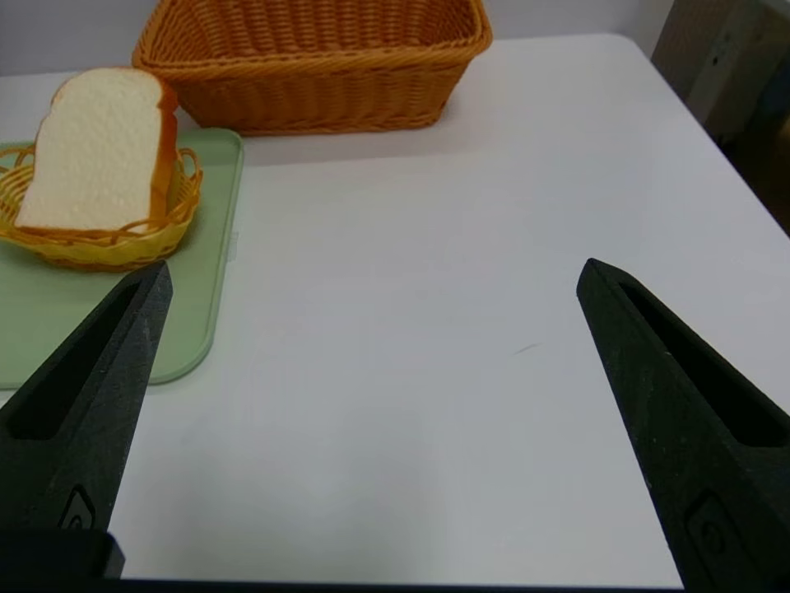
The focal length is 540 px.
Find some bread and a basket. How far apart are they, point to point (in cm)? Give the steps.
Bread: at (104, 155), depth ≈ 38.4 cm
Basket: at (280, 67), depth ≈ 40.7 cm
Gap in the image plane ≈ 14.5 cm
Depth gap = 40.7 − 38.4 = 2.3 cm
Straight-line distance = √(gap in the image plane² + depth gap²) = √(14.5² + 2.3²) = 14.7 cm
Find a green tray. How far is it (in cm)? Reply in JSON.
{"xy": [20, 301], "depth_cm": 38.5}
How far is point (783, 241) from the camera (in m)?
0.367
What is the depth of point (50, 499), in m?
0.066
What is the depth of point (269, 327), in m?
0.355
